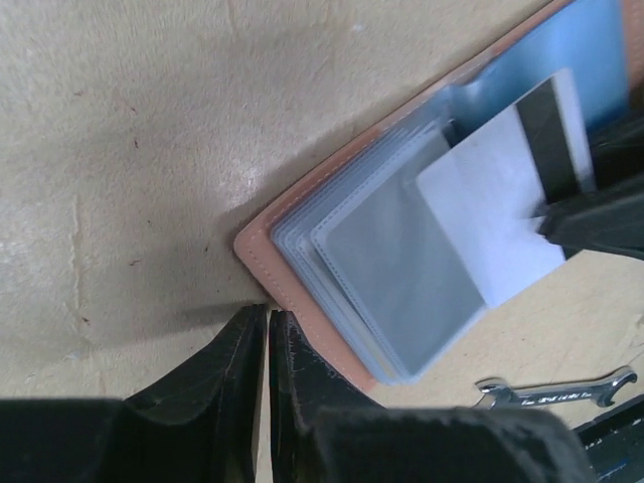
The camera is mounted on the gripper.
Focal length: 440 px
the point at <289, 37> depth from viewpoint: 0.114 m
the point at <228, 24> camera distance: 0.106 m
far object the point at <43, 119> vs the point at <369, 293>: The point at <369, 293>
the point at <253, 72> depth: 0.114 m
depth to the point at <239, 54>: 0.110 m
